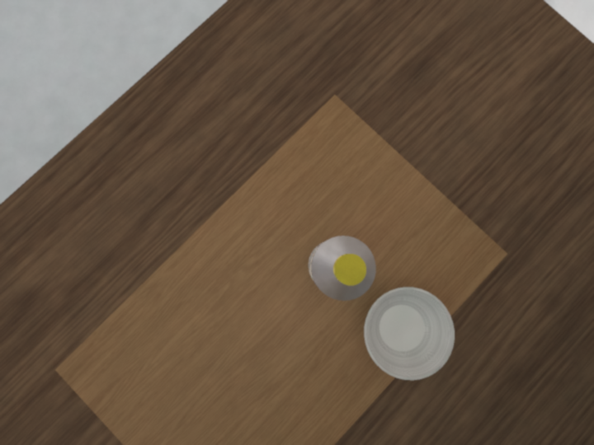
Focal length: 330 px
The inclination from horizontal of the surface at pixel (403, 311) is 0°.
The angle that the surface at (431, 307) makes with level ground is 53°.
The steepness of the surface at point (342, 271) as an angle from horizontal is 0°.
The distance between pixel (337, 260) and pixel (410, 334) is 21 cm.
